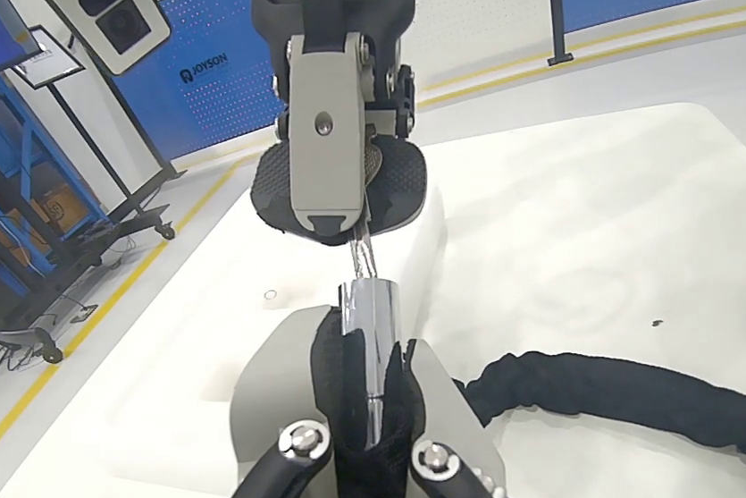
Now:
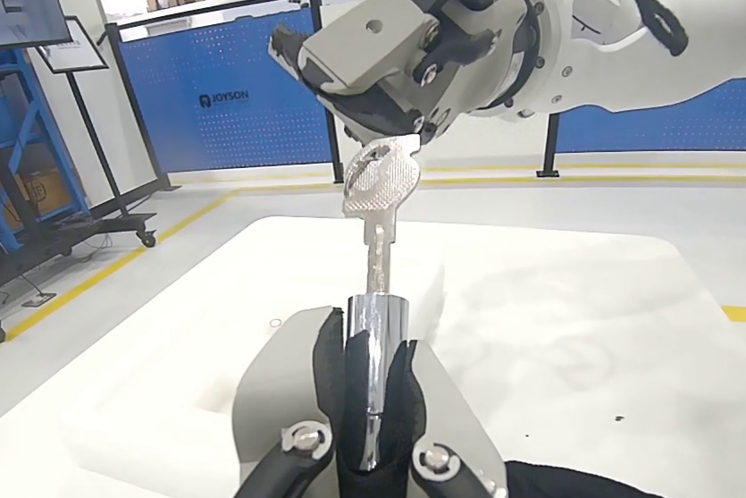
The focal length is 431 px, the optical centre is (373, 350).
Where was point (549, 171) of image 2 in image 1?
[561, 56]
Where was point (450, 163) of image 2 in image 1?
[452, 74]
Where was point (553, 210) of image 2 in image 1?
[571, 98]
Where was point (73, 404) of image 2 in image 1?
[87, 419]
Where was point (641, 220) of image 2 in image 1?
[674, 87]
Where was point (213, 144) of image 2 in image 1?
[205, 119]
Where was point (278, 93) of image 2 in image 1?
[254, 47]
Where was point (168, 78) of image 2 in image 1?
[145, 62]
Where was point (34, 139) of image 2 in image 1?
[37, 159]
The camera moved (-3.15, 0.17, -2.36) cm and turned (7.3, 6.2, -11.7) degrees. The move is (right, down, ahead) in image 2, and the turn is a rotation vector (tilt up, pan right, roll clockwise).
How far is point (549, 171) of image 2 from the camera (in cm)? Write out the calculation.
Same point in image 1: (561, 56)
Lens distortion: too large to triangulate
Depth by eye: about 272.2 cm
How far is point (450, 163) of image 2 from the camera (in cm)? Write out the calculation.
Same point in image 1: (452, 74)
Lens distortion: small
Without the rotation = (452, 74) rotated by (-7.3, -6.2, 11.7) degrees = (445, 165)
Shift in x = 445 - 450 = -5 px, too small to triangulate
Depth by eye: about 301.4 cm
